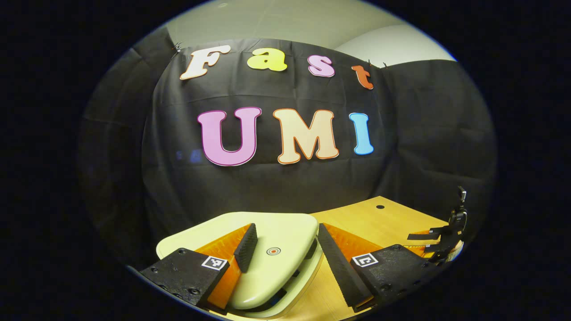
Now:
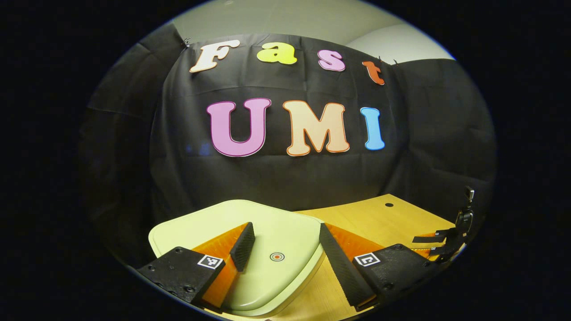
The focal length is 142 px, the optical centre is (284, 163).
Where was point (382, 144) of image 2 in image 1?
[371, 149]
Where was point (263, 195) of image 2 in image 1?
[256, 203]
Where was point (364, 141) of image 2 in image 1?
[353, 146]
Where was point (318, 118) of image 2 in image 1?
[308, 126]
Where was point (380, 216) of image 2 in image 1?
[371, 219]
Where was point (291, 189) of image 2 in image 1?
[283, 196]
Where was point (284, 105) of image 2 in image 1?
[274, 113]
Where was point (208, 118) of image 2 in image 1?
[199, 128]
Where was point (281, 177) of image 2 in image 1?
[273, 184]
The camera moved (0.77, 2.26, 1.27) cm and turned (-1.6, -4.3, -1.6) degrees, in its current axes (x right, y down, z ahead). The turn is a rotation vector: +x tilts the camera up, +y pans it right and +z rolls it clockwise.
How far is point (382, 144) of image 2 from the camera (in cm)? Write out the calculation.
In image 1: (371, 149)
Lens distortion: too large to triangulate
Estimated depth ≈ 74.0 cm
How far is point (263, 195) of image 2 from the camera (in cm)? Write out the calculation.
In image 1: (256, 203)
Lens distortion: too large to triangulate
Estimated depth ≈ 67.1 cm
